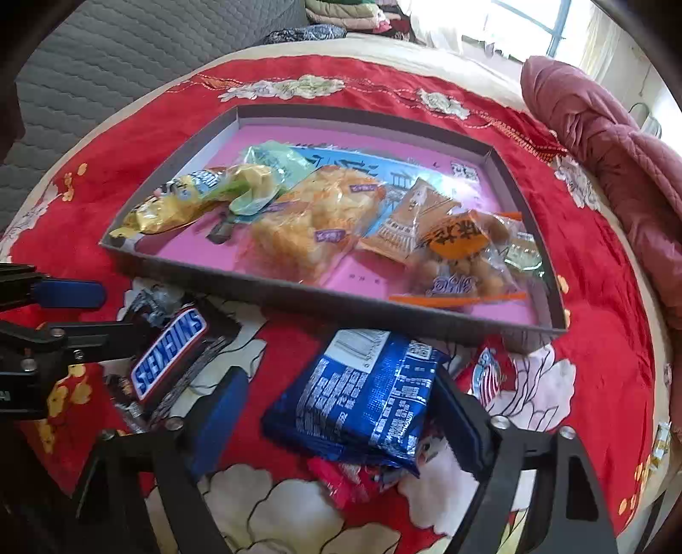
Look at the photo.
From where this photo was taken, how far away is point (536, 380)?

0.124 m.

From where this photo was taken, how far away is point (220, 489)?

0.089 m.

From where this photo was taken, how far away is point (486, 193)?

0.211 m.

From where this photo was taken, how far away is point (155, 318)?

0.118 m.

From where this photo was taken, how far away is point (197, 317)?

0.127 m.

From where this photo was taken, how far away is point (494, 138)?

0.276 m.

